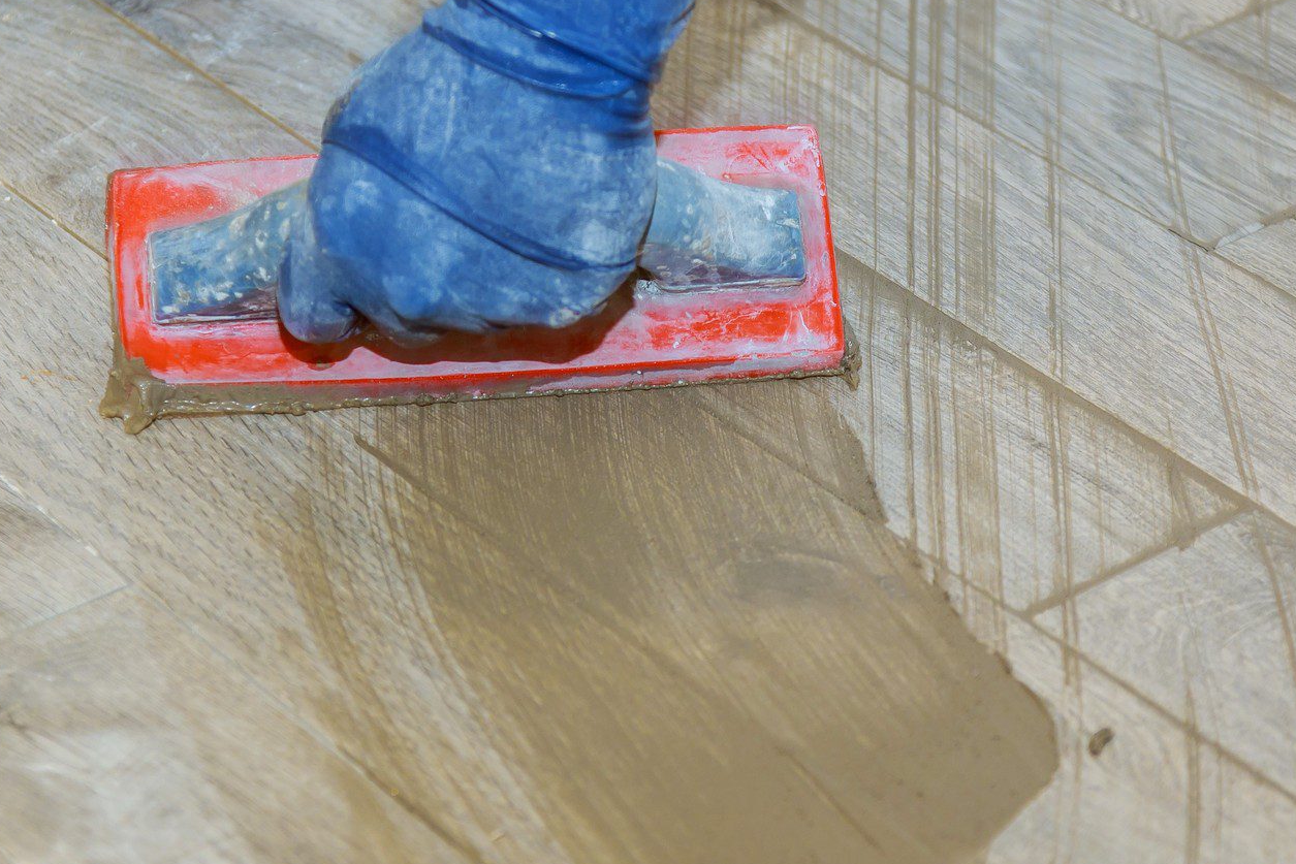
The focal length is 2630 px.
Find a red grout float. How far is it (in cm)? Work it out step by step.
Location: (652, 330)
Edge pixels: (119, 312), (831, 268)
Size in pixels = √((831 − 119)² + (312 − 268)²) = 713 px
Physical size ≈ 24.5 cm
Depth = focal length × physical size / size in pixels = 2630 × 24.5 / 713 = 90.4 cm
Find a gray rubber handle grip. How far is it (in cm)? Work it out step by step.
Location: (670, 246)
Edge pixels: (150, 264), (800, 227)
Size in pixels = √((800 − 150)² + (264 − 227)²) = 651 px
Physical size ≈ 22.1 cm
Depth = focal length × physical size / size in pixels = 2630 × 22.1 / 651 = 89.3 cm
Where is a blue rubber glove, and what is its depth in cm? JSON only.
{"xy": [507, 118], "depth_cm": 81.3}
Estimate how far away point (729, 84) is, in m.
1.047
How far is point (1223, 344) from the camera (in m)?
0.948
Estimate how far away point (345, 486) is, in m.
0.871
